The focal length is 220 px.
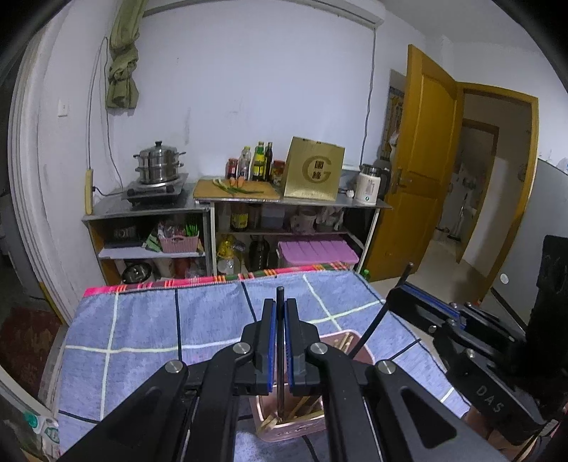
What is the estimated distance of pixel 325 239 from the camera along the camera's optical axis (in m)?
1.633

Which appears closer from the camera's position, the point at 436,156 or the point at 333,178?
the point at 333,178

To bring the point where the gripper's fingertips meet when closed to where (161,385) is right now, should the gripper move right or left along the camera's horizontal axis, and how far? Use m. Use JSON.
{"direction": "left", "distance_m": 0.040}

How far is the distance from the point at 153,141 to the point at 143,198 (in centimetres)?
52.4

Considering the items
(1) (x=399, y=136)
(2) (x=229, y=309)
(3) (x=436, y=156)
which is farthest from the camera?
(3) (x=436, y=156)

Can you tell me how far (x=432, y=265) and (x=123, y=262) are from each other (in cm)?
302.8

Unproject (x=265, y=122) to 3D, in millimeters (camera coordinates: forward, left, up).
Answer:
(1271, 109, 832)

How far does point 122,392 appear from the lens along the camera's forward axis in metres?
0.230

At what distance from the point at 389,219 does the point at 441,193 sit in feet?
2.346

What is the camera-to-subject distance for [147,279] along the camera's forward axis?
1.189 meters

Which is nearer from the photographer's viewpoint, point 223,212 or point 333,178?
point 333,178

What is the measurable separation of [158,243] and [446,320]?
1238 mm

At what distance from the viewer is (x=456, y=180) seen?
8.552 ft

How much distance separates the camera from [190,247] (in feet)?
3.588

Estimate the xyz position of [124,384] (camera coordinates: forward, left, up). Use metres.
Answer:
(0.245, 0.270, -0.233)

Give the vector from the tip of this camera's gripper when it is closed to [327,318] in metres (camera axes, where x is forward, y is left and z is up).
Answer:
(0.332, -0.102, -0.122)

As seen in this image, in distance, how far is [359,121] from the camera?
138.9cm

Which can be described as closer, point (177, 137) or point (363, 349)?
point (363, 349)

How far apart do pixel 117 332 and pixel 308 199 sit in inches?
41.37

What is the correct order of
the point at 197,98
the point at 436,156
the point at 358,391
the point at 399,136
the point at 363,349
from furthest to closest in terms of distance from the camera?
the point at 436,156 → the point at 399,136 → the point at 197,98 → the point at 363,349 → the point at 358,391

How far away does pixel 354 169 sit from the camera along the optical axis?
1317 mm

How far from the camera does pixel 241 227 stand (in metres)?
1.449

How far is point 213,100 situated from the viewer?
3.629 ft

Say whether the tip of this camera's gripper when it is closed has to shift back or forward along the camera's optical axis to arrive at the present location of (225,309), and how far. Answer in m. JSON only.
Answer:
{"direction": "forward", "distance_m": 0.316}

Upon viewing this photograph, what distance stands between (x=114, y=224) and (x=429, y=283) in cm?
266.9

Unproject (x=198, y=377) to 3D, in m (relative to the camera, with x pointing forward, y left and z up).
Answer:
(0.065, 0.030, -0.047)

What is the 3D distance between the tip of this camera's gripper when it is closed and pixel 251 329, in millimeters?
38
